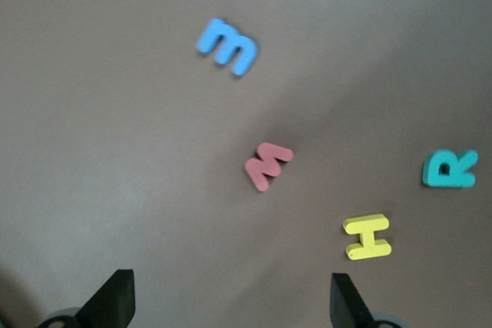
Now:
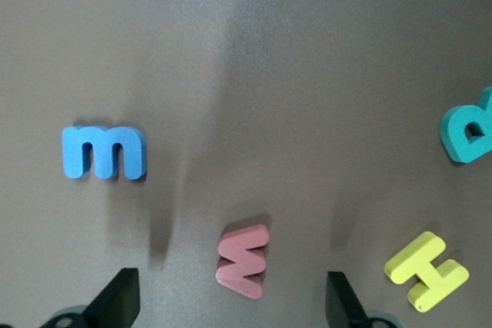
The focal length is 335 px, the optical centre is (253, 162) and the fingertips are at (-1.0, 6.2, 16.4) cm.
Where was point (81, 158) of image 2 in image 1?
[211, 42]
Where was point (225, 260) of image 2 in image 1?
[257, 156]
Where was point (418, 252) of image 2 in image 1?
[369, 221]
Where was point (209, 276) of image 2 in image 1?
[240, 161]
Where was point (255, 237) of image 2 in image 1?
[284, 152]
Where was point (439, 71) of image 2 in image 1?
[447, 124]
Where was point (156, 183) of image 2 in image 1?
[245, 86]
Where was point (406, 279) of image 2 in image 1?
[353, 233]
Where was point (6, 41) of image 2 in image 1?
out of view
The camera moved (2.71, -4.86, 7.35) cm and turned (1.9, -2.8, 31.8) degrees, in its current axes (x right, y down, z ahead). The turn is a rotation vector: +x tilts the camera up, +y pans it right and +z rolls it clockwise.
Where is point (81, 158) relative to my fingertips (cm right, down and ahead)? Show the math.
In image 1: (211, 42)
Lens distortion: small
Without the rotation = (211, 42) rotated by (-1.9, 2.8, -31.8) degrees = (174, 90)
Disparity in x = 174 - 81 = 93 px
Pixels from centre = 174 - 253 = -79 px
Depth = (focal length * move right - pixels from centre * move ahead) / disparity = (335 * 2.71 - (-79) * 7.35) / 93 = (907.85 - (-580.65)) / 93 = 1488.5 / 93 = 16.0 cm
Right of the camera = (x - centre x) * depth / focal length = (81 - 253) * 16.0 / 335 = -8.2 cm
Down from the camera = (y - centre y) * depth / focal length = (158 - 162) * 16.0 / 335 = -0.2 cm
From the fingertips = (right, down, depth) - fingertips = (-8.2, -0.2, 16.0) - (-1.0, 6.2, 16.4) = (-7.2, -6.4, -0.4) cm
Would the fingertips close on that exact spot? no
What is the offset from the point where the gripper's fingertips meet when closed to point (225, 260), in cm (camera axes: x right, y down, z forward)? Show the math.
In image 1: (257, 156)
Lens distortion: small
Without the rotation = (257, 156) rotated by (-1.9, 2.8, -31.8) degrees = (272, 161)
Disparity in y = 161 - 260 = -99 px
Pixels from centre = 161 - 162 = -1 px
Depth = (focal length * move down - pixels from centre * move ahead) / disparity = (335 * (-4.86) - (-1) * 7.35) / (-99) = (-1628.1 - (-7.35)) / (-99) = -1620.75 / (-99) = 16.4 cm
Right of the camera = (x - centre x) * depth / focal length = (225 - 253) * 16.4 / 335 = -1.4 cm
Down from the camera = (y - centre y) * depth / focal length = (260 - 162) * 16.4 / 335 = 4.8 cm
From the fingertips = (right, down, depth) - fingertips = (-1.4, 4.8, 16.4) - (-1.0, 6.2, 16.4) = (-0.4, -1.4, 0.0) cm
Would the fingertips close on that exact spot? maybe
